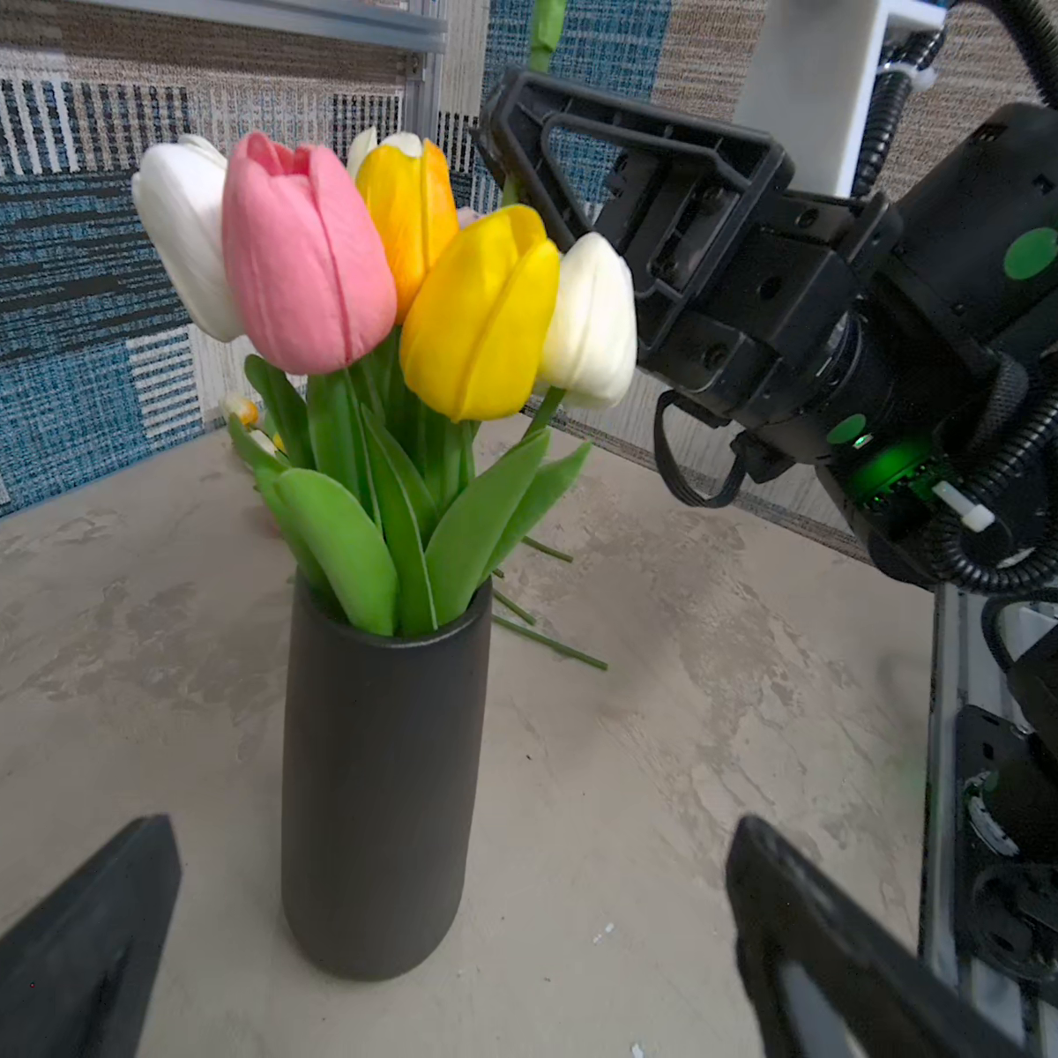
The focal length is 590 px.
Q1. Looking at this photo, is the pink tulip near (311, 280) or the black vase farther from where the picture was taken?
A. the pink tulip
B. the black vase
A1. B

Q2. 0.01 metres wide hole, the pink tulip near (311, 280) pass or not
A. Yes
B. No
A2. B

